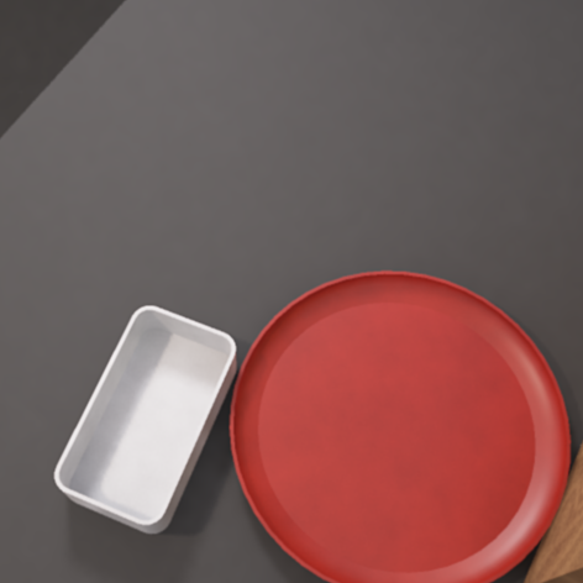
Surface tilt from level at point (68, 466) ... 89 deg
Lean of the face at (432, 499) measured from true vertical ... 90 deg
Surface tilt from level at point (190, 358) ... 0 deg
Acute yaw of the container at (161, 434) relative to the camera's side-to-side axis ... 69 deg
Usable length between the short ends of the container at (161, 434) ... 4.6 inches
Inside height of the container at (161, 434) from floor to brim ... 1.2 inches
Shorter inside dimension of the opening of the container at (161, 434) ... 2.5 inches
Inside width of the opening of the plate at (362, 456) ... 7.8 inches
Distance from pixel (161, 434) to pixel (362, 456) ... 4.8 inches
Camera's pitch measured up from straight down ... 24 deg
